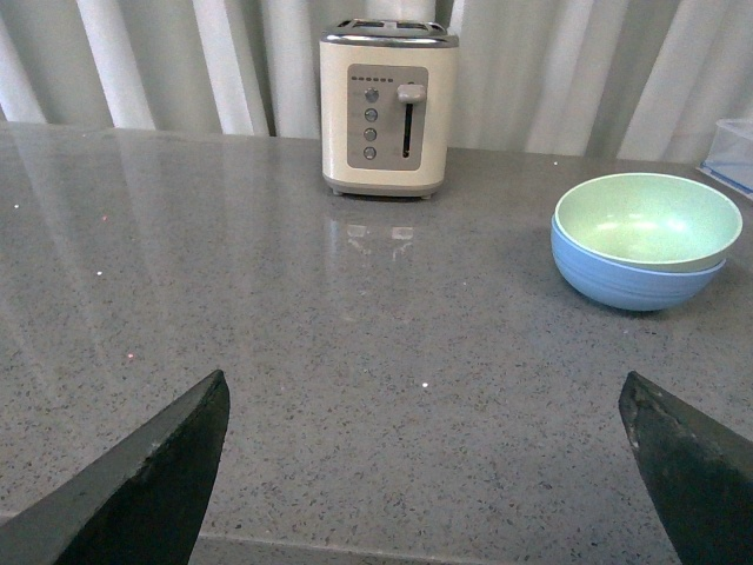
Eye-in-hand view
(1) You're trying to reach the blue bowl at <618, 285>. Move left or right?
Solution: right
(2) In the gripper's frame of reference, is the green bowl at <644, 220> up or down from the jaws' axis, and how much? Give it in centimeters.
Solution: 9.5 centimeters down
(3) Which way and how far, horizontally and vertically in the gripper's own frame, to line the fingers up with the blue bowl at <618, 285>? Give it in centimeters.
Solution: 18.1 centimeters right, 11.0 centimeters down
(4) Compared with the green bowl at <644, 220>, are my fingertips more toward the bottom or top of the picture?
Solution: bottom
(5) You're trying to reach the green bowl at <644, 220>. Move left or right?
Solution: right
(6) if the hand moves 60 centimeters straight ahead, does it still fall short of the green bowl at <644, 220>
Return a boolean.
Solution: false
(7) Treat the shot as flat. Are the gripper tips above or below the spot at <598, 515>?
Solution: above
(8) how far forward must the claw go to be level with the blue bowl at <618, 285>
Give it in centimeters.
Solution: 24.0 centimeters
